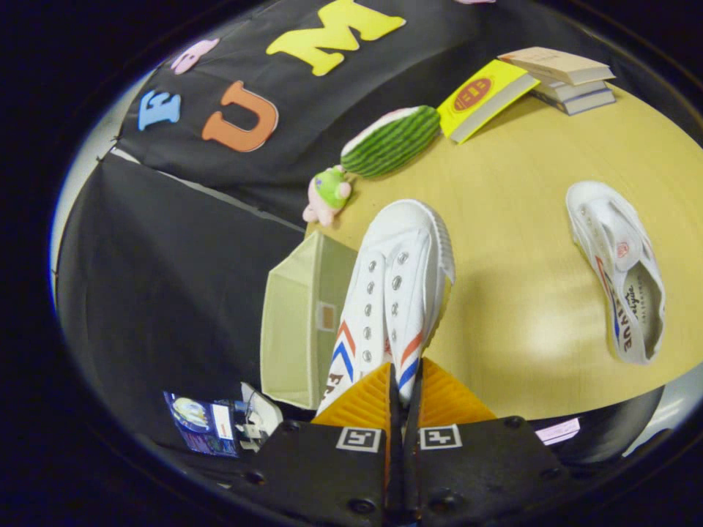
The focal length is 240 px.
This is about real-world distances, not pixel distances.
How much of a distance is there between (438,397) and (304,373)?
0.420 m

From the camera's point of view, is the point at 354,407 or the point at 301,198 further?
the point at 301,198

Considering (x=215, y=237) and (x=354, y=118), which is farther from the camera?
(x=215, y=237)

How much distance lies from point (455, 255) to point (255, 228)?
102.1cm

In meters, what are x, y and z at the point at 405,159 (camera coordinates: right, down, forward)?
(0.120, -0.297, 0.518)

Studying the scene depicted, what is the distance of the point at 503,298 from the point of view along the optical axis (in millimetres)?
259

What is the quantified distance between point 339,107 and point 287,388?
0.896 meters

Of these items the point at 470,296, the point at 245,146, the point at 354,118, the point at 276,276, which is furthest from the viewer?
the point at 245,146

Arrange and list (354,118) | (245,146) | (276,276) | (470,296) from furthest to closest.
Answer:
(245,146), (354,118), (276,276), (470,296)

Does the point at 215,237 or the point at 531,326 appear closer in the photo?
the point at 531,326

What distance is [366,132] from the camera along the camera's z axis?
48.6 centimetres

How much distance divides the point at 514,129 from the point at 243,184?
1.038m

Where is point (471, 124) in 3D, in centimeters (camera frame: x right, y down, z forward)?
(23.4, -34.9, 36.9)

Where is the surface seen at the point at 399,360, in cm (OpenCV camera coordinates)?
(2.3, 5.8, 11.2)

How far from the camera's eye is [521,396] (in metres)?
0.181

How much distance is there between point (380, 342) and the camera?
0.131 metres

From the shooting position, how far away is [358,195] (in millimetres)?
687

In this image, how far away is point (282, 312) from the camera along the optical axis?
0.464 metres

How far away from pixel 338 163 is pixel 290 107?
33.5cm

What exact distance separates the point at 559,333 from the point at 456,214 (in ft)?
0.938

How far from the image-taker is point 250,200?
1.032m

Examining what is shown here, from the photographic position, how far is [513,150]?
0.322 m

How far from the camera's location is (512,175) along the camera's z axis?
0.312 m
